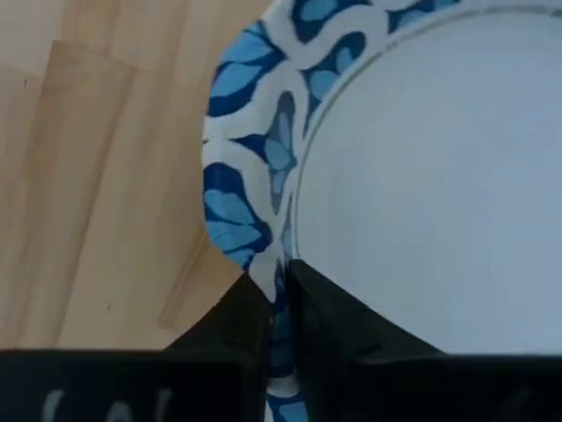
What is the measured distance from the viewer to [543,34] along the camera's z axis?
121 millimetres

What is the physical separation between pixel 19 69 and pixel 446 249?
0.474 feet

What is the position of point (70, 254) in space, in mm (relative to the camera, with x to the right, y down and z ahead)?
(-68, 14, 116)

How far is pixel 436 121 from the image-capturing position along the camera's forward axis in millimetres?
121

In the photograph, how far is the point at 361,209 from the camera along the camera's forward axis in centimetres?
12.3

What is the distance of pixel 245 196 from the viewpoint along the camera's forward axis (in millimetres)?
85

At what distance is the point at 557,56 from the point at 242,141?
10.6cm

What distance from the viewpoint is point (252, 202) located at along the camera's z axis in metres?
0.09

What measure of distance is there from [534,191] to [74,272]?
0.500 ft

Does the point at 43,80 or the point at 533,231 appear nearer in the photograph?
the point at 43,80

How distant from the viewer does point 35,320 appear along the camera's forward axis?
118 mm

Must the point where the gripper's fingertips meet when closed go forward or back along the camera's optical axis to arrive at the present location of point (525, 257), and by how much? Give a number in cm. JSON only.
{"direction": "forward", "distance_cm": 2.4}

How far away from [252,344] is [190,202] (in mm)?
67

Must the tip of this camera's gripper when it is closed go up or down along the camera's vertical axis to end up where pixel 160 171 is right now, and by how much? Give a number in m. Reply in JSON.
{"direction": "up", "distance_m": 0.032}

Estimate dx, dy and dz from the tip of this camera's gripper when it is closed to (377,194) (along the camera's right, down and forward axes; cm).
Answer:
(2.9, -2.5, 1.3)

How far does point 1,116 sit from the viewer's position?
0.11m

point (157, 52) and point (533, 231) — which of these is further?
point (533, 231)

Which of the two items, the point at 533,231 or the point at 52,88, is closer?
the point at 52,88

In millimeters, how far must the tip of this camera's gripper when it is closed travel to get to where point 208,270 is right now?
28

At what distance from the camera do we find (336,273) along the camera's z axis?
0.409 ft

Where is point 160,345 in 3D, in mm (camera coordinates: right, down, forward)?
(-41, 46, 125)

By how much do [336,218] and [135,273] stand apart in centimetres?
6.7

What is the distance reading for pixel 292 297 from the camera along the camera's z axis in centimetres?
9.5

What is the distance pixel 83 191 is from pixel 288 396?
0.278ft

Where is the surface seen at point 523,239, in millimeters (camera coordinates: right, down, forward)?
(81, 10, 133)
